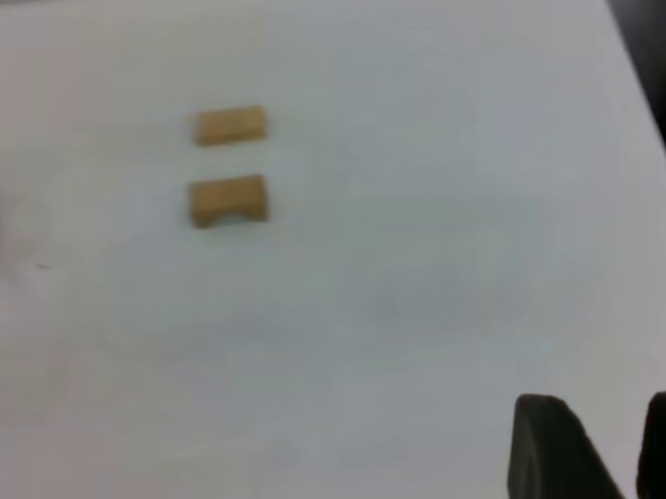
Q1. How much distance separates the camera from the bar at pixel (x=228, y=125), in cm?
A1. 52.2 cm

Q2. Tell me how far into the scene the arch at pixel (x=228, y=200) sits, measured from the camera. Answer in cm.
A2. 47.1 cm

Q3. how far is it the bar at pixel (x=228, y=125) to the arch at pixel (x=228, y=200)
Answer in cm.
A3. 8.0 cm

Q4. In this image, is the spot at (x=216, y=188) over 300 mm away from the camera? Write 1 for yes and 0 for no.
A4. 1

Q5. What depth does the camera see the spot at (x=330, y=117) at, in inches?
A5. 20.6 in

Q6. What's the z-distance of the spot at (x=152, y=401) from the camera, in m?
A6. 0.420 m

